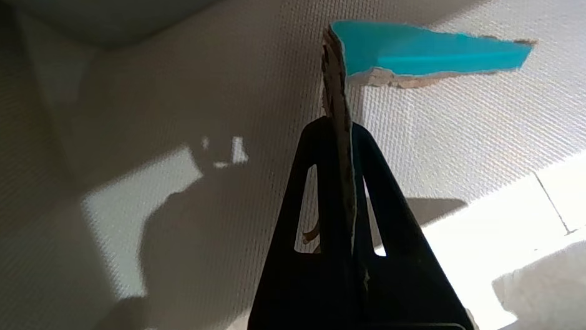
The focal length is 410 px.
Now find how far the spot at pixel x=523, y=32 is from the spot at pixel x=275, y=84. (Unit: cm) Approximately 10 centimeters.
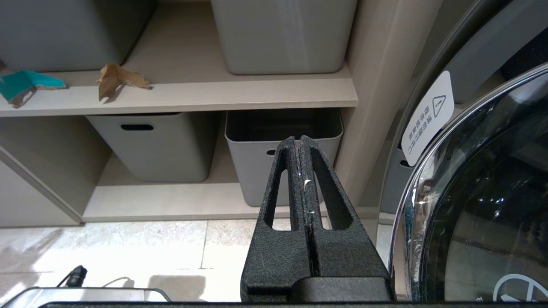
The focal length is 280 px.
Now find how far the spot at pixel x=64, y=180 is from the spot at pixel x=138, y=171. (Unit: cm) Approximately 18 centimeters.
